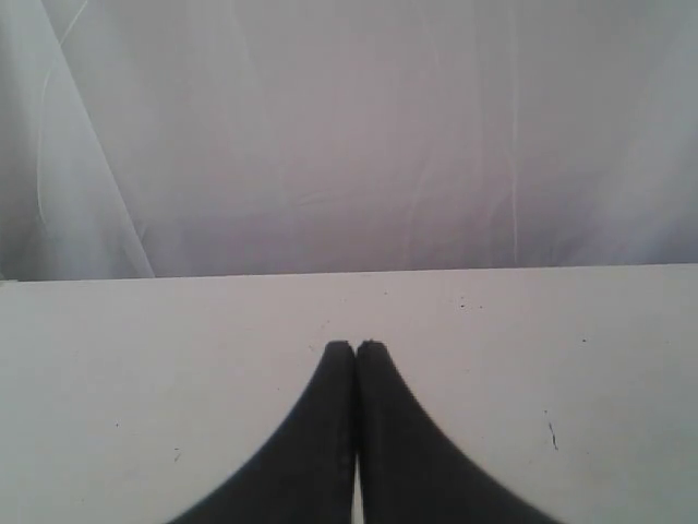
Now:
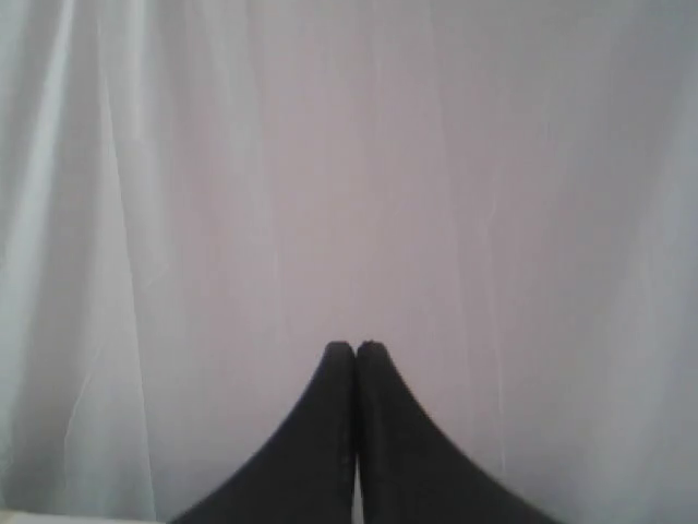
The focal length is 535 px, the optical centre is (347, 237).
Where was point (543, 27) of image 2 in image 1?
out of view
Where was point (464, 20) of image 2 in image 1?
out of view
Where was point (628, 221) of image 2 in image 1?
out of view
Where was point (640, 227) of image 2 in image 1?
out of view
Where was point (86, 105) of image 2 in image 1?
out of view
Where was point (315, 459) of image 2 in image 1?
on the gripper
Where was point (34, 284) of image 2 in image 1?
out of view
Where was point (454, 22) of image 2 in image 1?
out of view
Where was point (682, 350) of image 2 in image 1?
out of view
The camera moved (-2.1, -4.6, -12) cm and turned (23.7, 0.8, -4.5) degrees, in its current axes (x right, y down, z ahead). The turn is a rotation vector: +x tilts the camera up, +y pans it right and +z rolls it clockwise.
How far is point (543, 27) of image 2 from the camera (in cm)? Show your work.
Match in image 1: out of view, so can't triangulate
Depth by eye ≈ 55.2 cm
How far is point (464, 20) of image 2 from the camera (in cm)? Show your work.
Match in image 1: out of view, so can't triangulate
Depth by eye ≈ 55.7 cm
